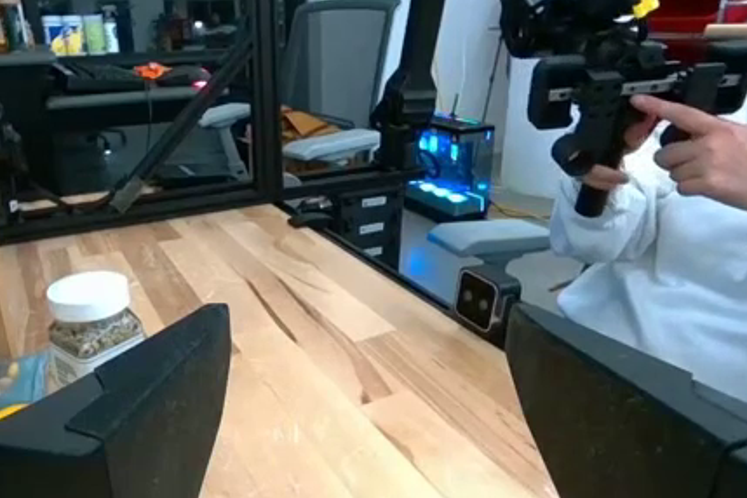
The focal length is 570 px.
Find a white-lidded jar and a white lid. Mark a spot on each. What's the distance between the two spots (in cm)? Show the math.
White-lidded jar: pixel (96, 331), depth ≈ 31.6 cm
White lid: pixel (87, 296), depth ≈ 31.7 cm
Offset across the image ≈ 2.0 cm
Depth offset = 31.7 - 31.6 = 0.1 cm
Straight-line distance = √(offset across the image² + depth offset²) = √(2.0² + 0.1²) = 2.0 cm
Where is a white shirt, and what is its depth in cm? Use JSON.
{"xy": [730, 298], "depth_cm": 50.6}
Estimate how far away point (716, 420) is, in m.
0.06
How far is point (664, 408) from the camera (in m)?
0.06
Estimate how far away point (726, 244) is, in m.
0.51
